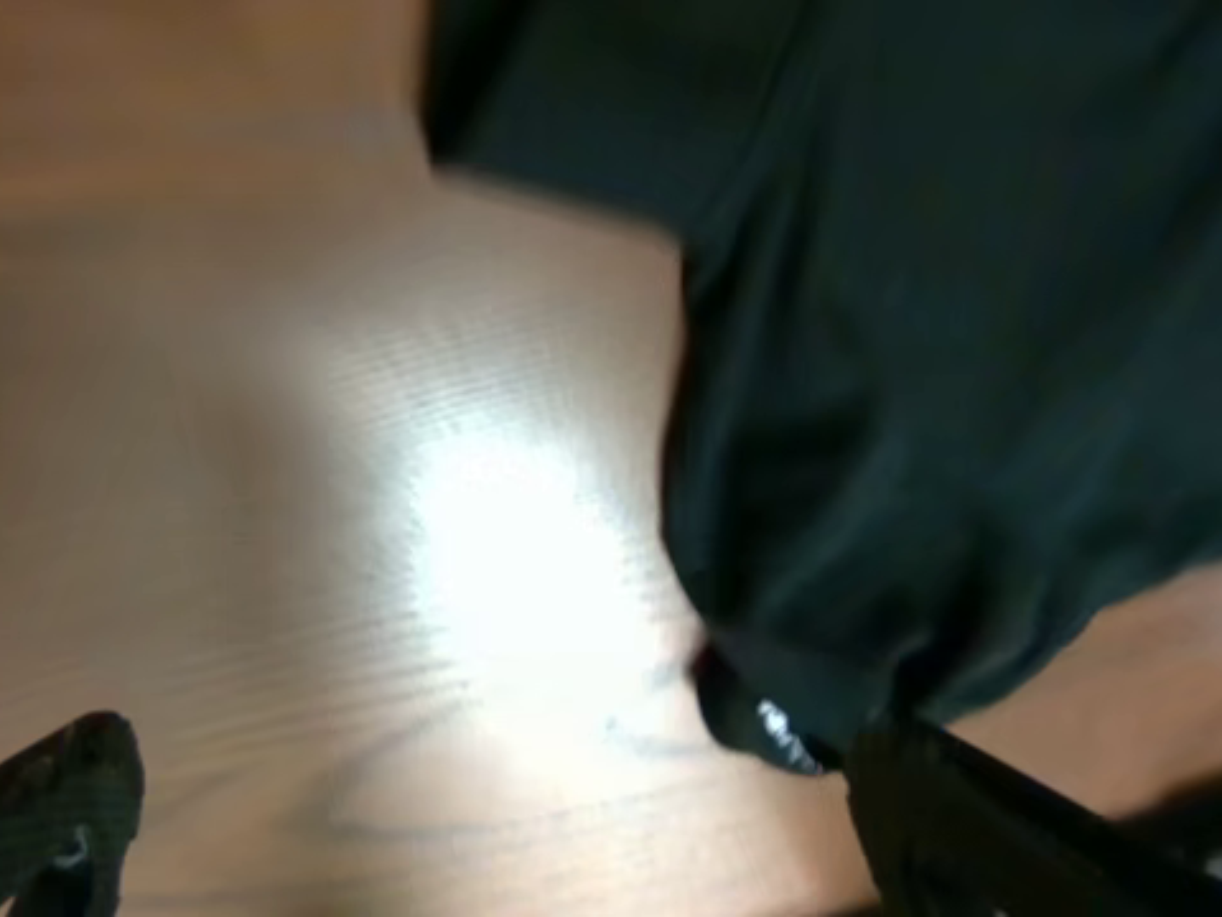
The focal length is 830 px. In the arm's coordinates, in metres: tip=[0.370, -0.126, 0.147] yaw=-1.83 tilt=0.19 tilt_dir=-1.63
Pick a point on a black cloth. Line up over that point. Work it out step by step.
Black cloth: at (976, 189)
Spot straight below the gripper: (392, 361)
Gap right in the picture ≈ 0.172 m
Gap up in the picture ≈ 0.046 m
Picture right, in the arm's axes = (cos(yaw), sin(yaw)) = (cos(-1.83), sin(-1.83)) = (-0.256, -0.967)
Picture up, in the arm's axes = (-sin(yaw), cos(yaw)) = (0.967, -0.256)
Move = gap right × picture right + gap up × picture up = 0.172 × (-0.256, -0.967) + 0.046 × (0.967, -0.256) = (0.000, -0.178) m
New position = tip + move = (0.370, -0.126) + (0.000, -0.178) = (0.370, -0.304) m
Length of the move = √(0.000² + (-0.178)²) = 0.178 m
Lined up already (within 0.02 m)? 0.178 ≥ 0.02, so no
